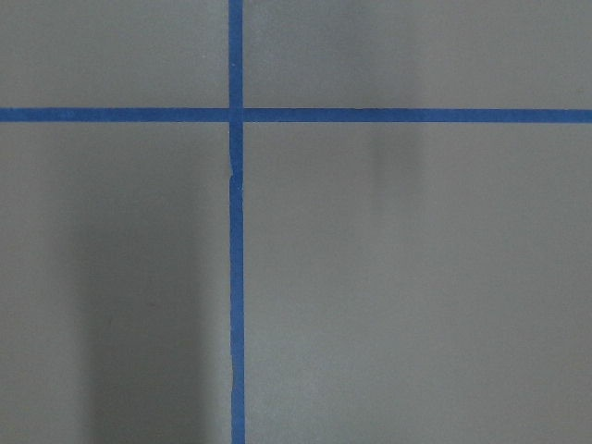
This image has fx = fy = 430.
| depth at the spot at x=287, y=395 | 0.338 metres |
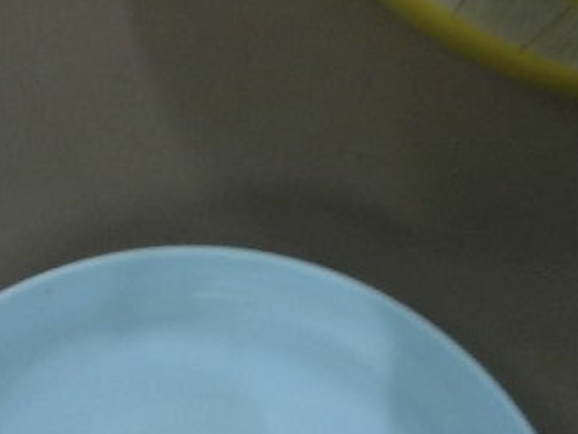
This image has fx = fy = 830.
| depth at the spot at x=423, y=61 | 0.210 metres |
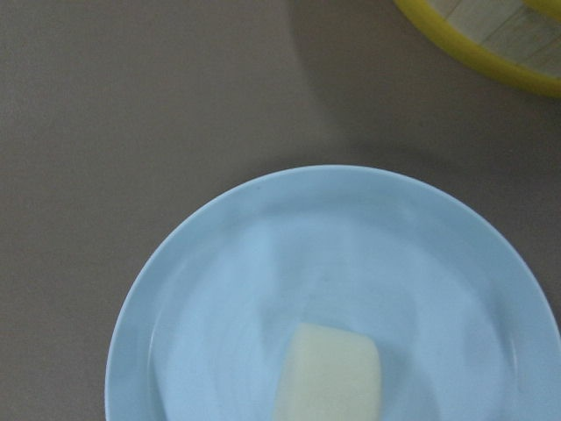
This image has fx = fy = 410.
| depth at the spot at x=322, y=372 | 0.148 metres |
